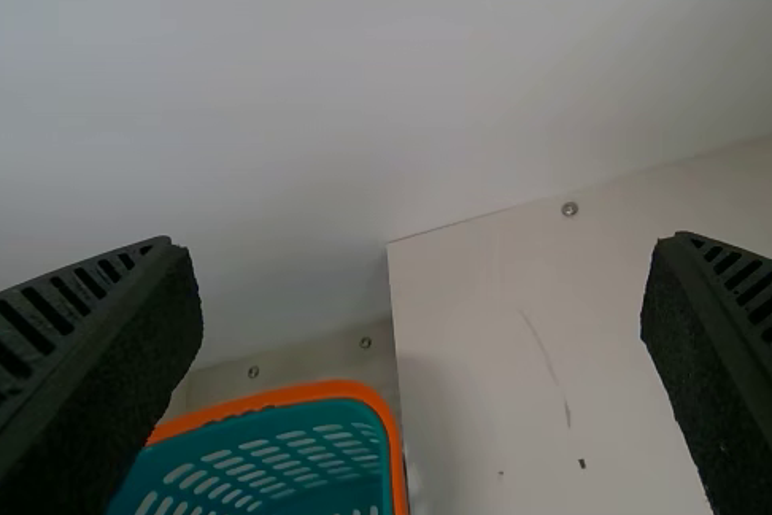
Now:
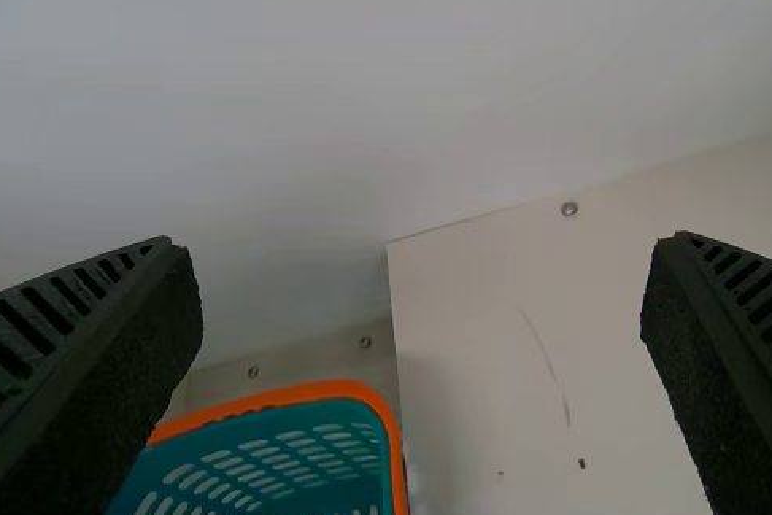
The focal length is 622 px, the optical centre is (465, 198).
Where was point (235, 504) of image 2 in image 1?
[236, 504]
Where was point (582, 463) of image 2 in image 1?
[582, 463]
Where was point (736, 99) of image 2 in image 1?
[735, 100]
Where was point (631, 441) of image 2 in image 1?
[631, 441]
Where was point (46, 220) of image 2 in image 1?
[47, 220]
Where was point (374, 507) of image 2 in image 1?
[374, 507]
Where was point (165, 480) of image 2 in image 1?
[166, 480]
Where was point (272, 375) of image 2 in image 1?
[272, 376]
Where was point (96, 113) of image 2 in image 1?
[96, 114]
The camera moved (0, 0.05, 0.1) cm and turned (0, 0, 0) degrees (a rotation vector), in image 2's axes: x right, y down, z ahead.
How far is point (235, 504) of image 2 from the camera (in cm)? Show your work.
Match in image 1: (236, 504)
Lens distortion: small
Without the rotation = (236, 504) rotated by (0, 0, 0) degrees = (236, 504)
Shift in x = 236 − 235 = 1 px, too small to triangulate
Estimated depth ≈ 56.6 cm
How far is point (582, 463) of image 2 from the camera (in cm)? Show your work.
Match in image 1: (582, 463)
Lens distortion: small
Without the rotation = (582, 463) rotated by (0, 0, 0) degrees = (582, 463)
Shift in x = 582 − 582 = 0 px, too small to triangulate
Estimated depth ≈ 42.7 cm
